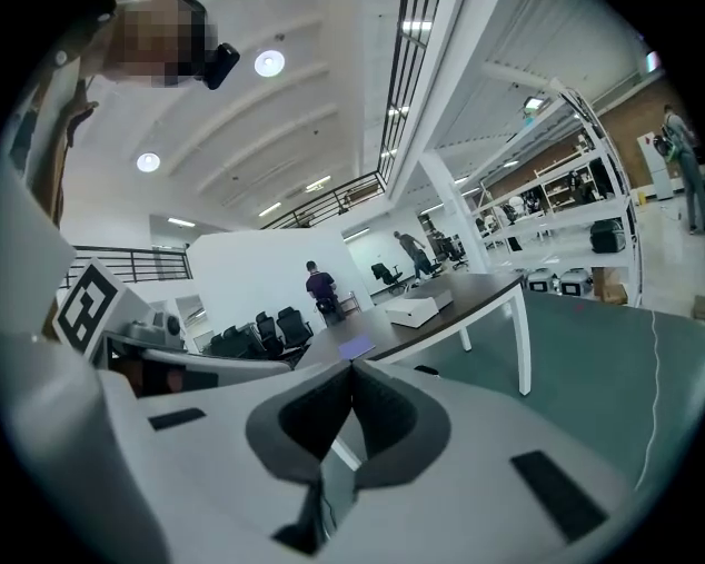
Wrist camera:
From the viewpoint of this photo, the surface at <295, 299> is 11.4 feet away.
Seen from the camera, the surface at <447, 247> lies at a depth of 17.8 feet.
From where the picture was taken, the surface at <237, 306> is about 11.5 feet away.
The surface at <245, 335> and the surface at <489, 171> sit about 15.6 feet from each other.
The surface at <489, 171> appears at a camera distance of 5.9 feet.
